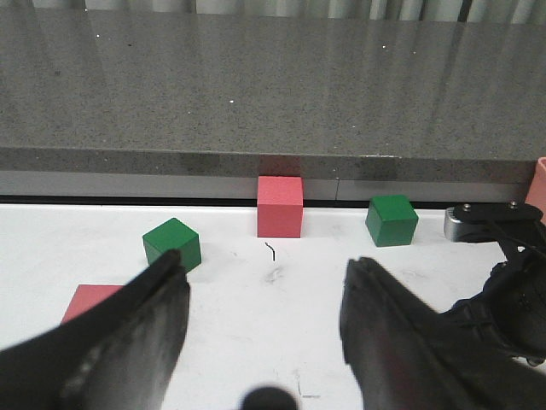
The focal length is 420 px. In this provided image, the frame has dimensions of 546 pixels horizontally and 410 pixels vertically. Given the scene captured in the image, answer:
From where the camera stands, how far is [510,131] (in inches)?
24.77

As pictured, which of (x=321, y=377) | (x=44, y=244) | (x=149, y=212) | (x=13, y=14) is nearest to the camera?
(x=321, y=377)

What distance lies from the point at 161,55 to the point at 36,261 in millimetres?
466

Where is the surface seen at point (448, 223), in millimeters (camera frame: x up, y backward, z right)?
(-31, -353, 147)

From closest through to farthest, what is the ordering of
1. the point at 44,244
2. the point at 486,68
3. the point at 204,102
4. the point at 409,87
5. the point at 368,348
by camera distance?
the point at 368,348, the point at 44,244, the point at 204,102, the point at 409,87, the point at 486,68

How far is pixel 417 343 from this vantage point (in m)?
0.078

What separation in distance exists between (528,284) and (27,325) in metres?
0.476

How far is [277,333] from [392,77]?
52.9 centimetres

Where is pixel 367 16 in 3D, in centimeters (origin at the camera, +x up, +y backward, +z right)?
(43.8, -109.1, 24.2)

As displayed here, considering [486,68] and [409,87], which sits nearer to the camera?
[409,87]

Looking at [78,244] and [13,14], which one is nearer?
[78,244]

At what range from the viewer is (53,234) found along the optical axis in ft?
1.846

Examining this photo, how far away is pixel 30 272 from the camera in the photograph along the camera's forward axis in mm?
511

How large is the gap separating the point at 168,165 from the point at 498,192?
1.555 feet

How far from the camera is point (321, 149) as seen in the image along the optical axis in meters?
0.575

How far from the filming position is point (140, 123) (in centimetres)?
61.5

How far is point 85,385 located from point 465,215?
0.339 meters

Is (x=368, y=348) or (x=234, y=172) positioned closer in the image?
(x=368, y=348)

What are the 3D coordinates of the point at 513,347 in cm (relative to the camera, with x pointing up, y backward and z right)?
(-12.0, -31.5, 17.9)

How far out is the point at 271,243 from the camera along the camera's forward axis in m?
0.561

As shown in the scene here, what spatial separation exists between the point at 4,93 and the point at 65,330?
74.0 centimetres

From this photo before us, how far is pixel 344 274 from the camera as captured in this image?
0.522m

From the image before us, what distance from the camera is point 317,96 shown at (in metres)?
0.701
